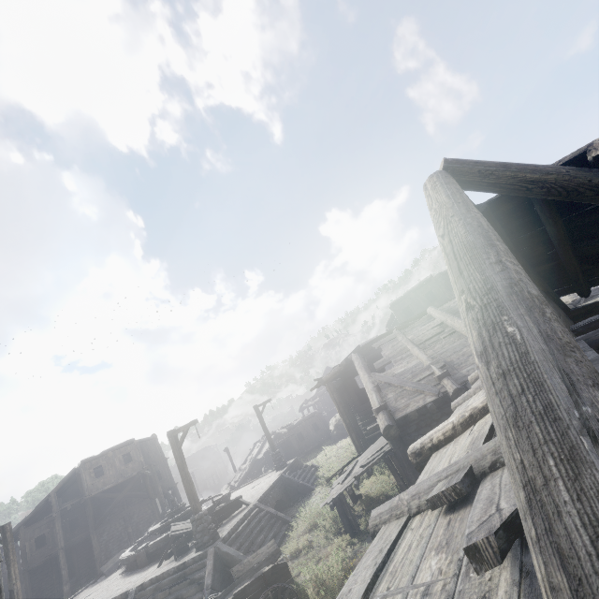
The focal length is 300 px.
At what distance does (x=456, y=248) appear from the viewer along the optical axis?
2.50 metres

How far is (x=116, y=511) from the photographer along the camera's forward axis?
28.0 m

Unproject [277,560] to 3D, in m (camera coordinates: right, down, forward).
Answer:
(-0.70, 8.35, 9.59)

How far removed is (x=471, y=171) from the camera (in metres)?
4.54

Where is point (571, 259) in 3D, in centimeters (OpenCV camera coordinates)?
(525, -77, 578)

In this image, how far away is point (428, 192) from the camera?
425cm

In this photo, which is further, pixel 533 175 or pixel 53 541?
pixel 53 541

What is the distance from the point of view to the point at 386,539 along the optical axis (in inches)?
115

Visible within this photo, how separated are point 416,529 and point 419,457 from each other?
7.46 feet

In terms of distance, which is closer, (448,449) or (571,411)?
(571,411)

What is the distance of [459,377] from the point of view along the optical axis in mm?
10227

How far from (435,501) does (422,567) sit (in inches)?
24.0

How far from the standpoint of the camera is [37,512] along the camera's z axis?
89.7 ft

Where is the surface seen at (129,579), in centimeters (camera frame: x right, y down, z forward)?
(-771, 1272, 1359)

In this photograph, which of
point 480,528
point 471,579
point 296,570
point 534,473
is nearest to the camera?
point 534,473

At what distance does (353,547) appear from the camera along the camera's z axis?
9516mm

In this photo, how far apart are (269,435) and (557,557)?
23.6 meters

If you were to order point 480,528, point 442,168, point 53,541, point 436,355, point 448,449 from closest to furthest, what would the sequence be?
point 480,528 < point 448,449 < point 442,168 < point 436,355 < point 53,541

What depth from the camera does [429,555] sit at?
224 centimetres

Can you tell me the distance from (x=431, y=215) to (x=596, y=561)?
136 inches

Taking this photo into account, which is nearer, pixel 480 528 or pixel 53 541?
pixel 480 528

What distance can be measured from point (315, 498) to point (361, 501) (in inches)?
202

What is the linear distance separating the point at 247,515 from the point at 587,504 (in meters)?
16.3
